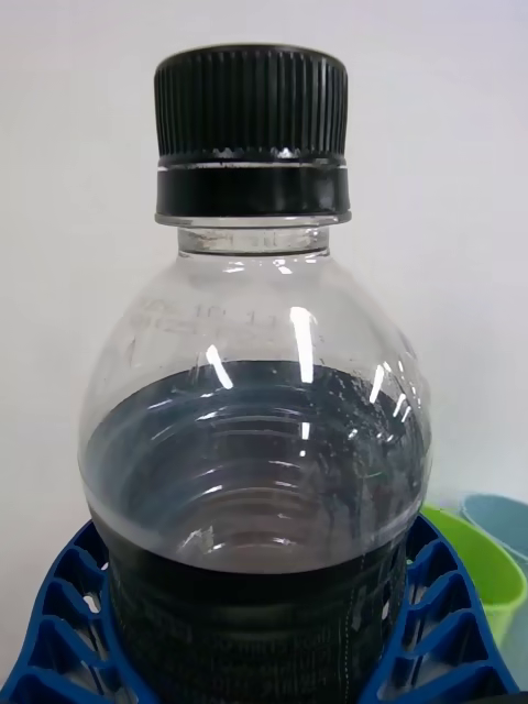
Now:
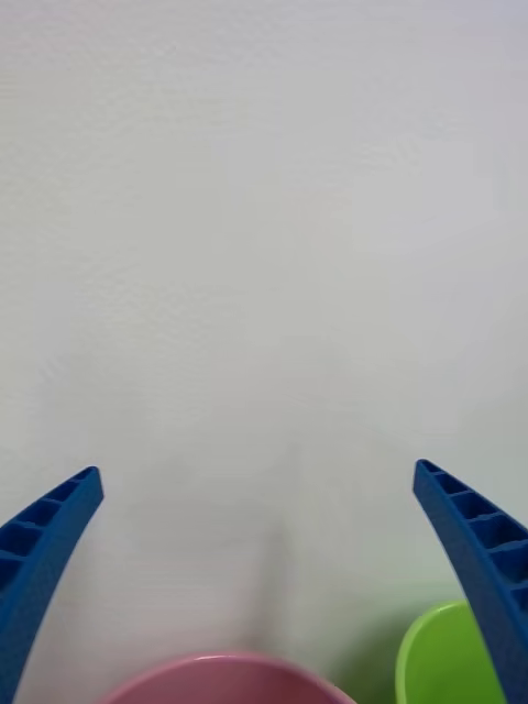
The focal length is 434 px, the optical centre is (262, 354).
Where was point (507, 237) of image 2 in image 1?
[414, 290]
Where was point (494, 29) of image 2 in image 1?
[413, 194]
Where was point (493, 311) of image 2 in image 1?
[405, 327]
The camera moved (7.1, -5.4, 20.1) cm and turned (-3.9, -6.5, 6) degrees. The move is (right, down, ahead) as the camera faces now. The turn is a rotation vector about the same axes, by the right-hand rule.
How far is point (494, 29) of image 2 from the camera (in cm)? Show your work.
In image 1: (413, 194)
Lens distortion: small
With the camera's turn undone = (413, 194) rotated by (3.9, 6.5, -6) degrees = (455, 132)
Parallax in y = 132 - 29 = 103 px
Pixels from centre = 132 - 354 = -222 px
Depth = (focal length * move down - pixels from centre * move ahead) / parallax = (434 * (-5.4) - (-222) * 20.1) / 103 = (-2343.6 - (-4462.2)) / 103 = 2118.6 / 103 = 20.6 cm
